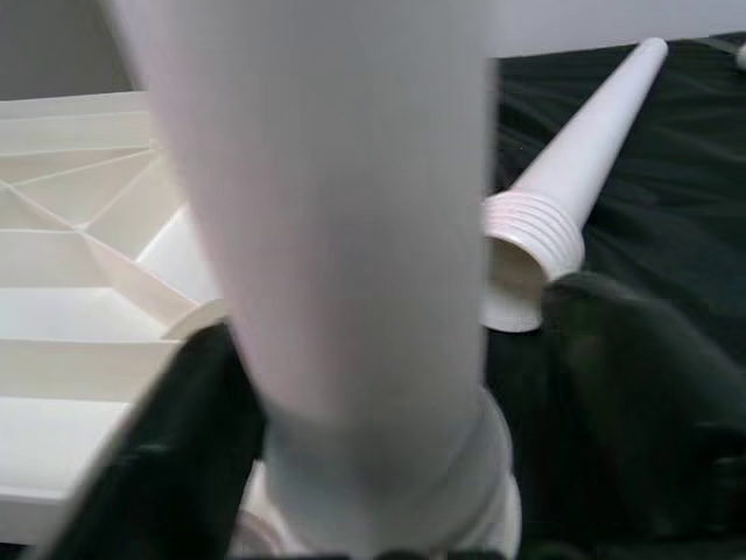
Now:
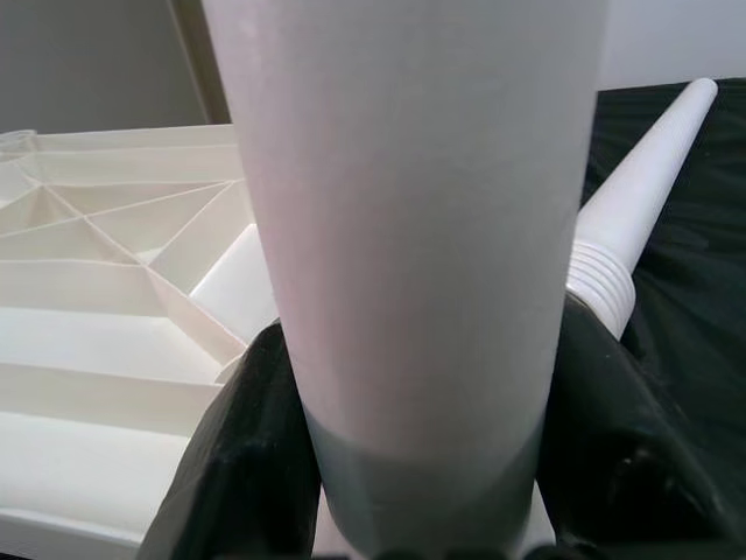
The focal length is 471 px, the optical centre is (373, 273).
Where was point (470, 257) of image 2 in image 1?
[317, 116]
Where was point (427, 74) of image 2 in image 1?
out of view
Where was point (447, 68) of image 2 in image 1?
out of view
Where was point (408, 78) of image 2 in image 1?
out of view
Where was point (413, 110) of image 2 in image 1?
out of view
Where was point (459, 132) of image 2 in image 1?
out of view
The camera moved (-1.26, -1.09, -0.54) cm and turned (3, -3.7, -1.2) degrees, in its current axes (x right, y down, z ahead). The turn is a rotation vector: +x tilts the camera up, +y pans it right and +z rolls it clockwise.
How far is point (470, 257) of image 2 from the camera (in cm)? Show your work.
In image 1: (317, 116)
Lens distortion: small
Corrected for the turn = (317, 116) rotated by (-3, 3.7, 1.2) degrees = (351, 143)
Shift in x = 351 - 470 = -119 px
Pixels from centre = 351 - 373 = -22 px
Depth = (focal length · move right - pixels from centre · move ahead) / shift = (471 · (-1.26) - (-22) · (-0.54)) / (-119) = (-593.46 - 11.88) / (-119) = -605.34 / (-119) = 5.1 cm
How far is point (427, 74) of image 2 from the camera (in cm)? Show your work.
In image 1: out of view, so can't triangulate
Depth ≈ 4.4 cm
